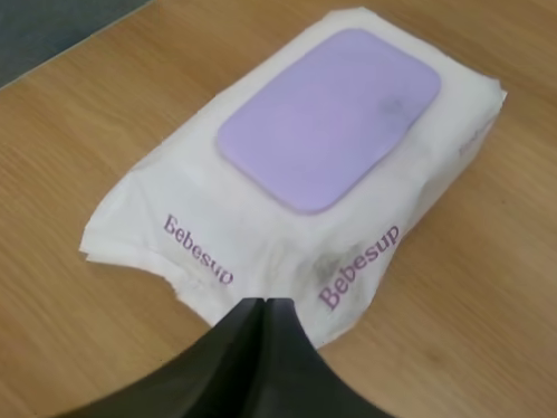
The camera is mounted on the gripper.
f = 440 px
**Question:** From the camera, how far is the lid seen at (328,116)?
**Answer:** 19.4 centimetres

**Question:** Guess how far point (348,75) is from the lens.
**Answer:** 20.6 centimetres

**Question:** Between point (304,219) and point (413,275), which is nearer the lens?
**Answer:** Point (304,219)

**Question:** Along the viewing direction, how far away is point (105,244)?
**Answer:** 21.2 centimetres

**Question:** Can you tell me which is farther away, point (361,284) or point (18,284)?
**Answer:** Point (18,284)

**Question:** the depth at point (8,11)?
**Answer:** 29.4 centimetres

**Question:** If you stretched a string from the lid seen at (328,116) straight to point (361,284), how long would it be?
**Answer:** 7.6 centimetres

